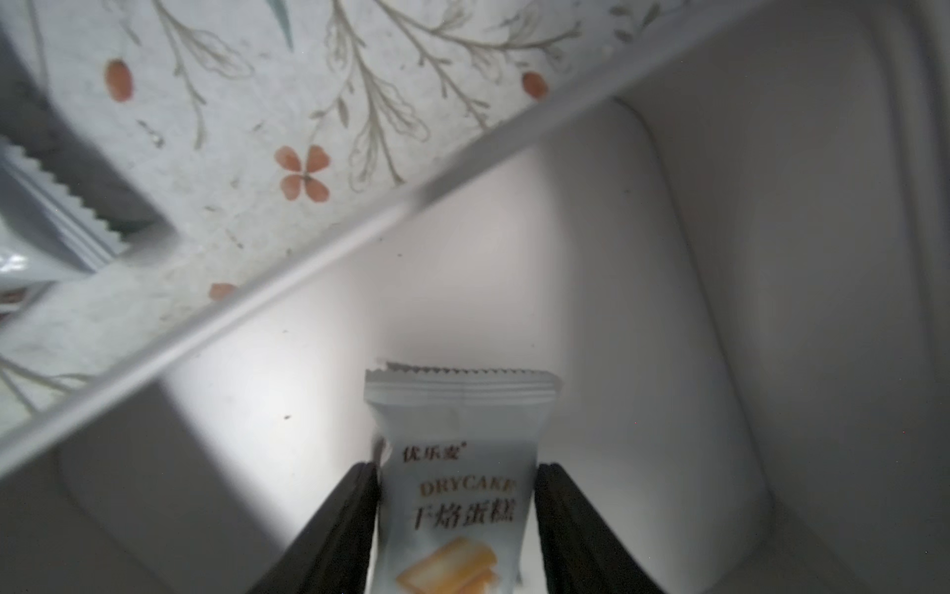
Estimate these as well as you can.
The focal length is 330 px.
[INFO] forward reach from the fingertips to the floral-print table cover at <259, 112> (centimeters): 2.8
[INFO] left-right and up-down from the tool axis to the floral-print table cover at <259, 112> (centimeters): left 5.0, then up 8.8
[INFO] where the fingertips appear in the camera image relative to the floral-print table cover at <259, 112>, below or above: below
